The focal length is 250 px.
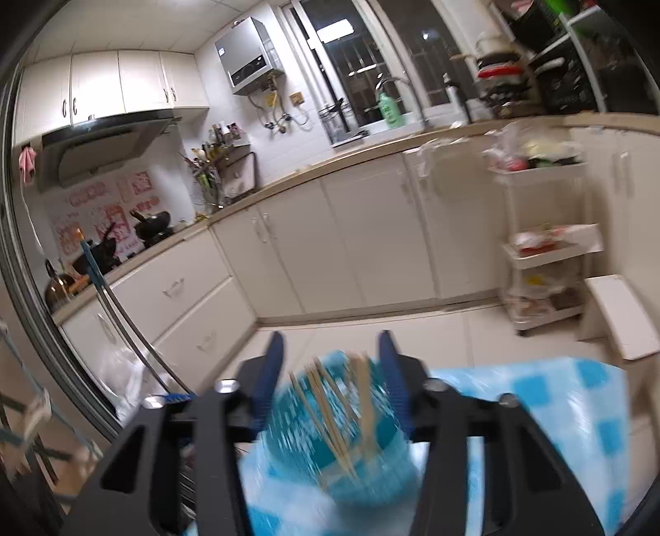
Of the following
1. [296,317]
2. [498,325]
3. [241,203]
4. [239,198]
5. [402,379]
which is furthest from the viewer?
[239,198]

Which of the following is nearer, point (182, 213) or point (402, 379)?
point (402, 379)

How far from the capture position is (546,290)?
2.280 ft

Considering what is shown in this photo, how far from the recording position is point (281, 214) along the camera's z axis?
1181 millimetres

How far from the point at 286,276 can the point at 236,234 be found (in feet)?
1.20

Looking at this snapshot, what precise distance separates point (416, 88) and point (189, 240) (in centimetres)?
160.5

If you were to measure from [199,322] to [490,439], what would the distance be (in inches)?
54.10

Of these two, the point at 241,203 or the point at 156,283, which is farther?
the point at 241,203

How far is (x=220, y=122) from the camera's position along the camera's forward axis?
5.079 ft

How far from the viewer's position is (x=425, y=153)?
759mm

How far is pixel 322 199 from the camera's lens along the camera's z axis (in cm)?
107.8

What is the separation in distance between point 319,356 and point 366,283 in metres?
0.42

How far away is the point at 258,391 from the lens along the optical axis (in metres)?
0.08

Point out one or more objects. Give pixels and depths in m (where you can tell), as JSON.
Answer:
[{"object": "white trolley", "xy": [545, 248], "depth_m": 0.622}, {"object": "cup", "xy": [330, 429]}]

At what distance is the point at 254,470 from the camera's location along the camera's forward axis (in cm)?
28.9

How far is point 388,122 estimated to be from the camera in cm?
130.8

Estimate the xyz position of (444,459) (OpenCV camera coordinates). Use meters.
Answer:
(0.030, 0.049, 0.049)

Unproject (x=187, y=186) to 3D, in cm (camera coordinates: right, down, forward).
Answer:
(-118.3, -73.3, 174.9)
